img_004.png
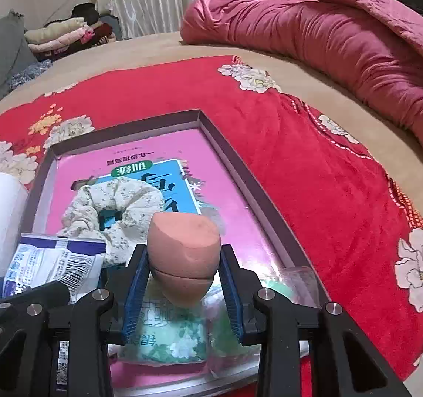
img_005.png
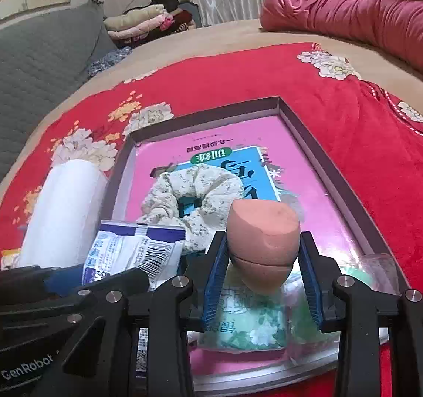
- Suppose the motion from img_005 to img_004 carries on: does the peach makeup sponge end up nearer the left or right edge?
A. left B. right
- A
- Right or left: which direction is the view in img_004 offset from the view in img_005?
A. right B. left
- A
